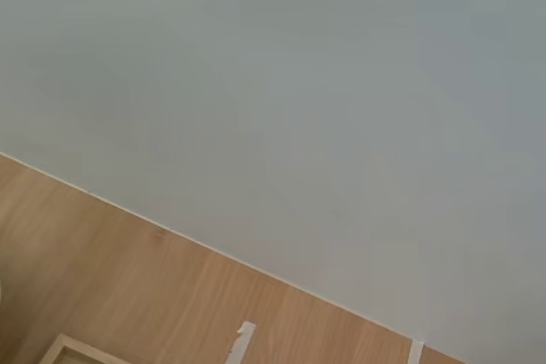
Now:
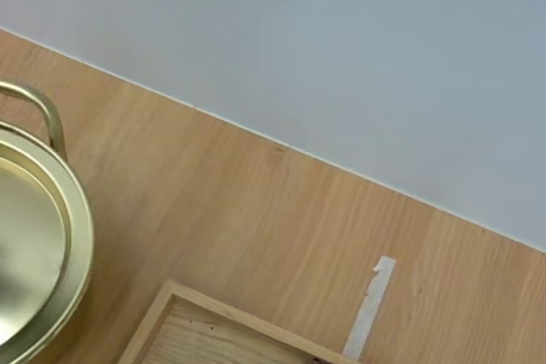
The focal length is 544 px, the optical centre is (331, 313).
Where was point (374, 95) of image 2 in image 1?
[240, 196]
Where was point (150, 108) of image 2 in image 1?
[47, 190]
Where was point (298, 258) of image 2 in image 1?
[174, 321]
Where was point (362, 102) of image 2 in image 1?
[230, 200]
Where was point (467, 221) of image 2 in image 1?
[313, 295]
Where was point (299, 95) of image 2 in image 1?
[180, 191]
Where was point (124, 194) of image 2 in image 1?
[20, 261]
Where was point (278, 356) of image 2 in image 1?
out of view
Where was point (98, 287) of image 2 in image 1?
out of view
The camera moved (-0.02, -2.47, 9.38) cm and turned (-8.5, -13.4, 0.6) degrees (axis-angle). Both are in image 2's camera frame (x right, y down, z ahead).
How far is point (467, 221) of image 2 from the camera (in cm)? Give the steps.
Match in image 1: (313, 295)
Lens distortion: small
Without the rotation = (313, 295) rotated by (8.5, 13.4, -0.6) degrees = (442, 211)
Parallax in x = 442 - 467 = -25 px
Pixels from centre = 442 - 331 = 111 px
Depth = (focal length * move right - pixels from centre * move ahead) / parallax = (544 * (-0.02) - 111 * 9.38) / (-25) = (-10.88 - 1041.18) / (-25) = -1052.06 / (-25) = 42.1 cm
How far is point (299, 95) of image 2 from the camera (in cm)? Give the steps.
Match in image 1: (180, 191)
Lens distortion: small
Without the rotation = (180, 191) rotated by (8.5, 13.4, -0.6) degrees = (306, 110)
Parallax in y = 110 - 95 = 15 px
Pixels from centre = 110 - 313 = -203 px
Depth = (focal length * move down - pixels from centre * move ahead) / parallax = (544 * (-2.47) - (-203) * 9.38) / 15 = (-1343.68 - (-1904.14)) / 15 = 560.46 / 15 = 37.4 cm
